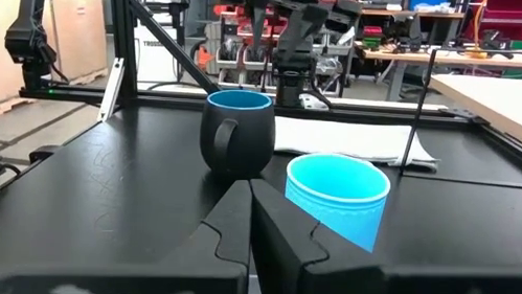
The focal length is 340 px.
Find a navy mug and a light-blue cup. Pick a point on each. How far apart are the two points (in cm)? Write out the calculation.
Navy mug: pixel (237, 130), depth ≈ 42.2 cm
Light-blue cup: pixel (337, 186), depth ≈ 33.4 cm
Difference in the image plane ≈ 10.9 cm
Depth difference = 42.2 - 33.4 = 8.8 cm
Total distance = √(difference in the image plane² + depth difference²) = √(10.9² + 8.8²) = 14.0 cm
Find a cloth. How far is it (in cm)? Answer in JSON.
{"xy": [372, 143], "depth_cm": 57.5}
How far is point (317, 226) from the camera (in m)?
0.072
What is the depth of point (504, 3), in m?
3.588
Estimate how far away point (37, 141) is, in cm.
272.3
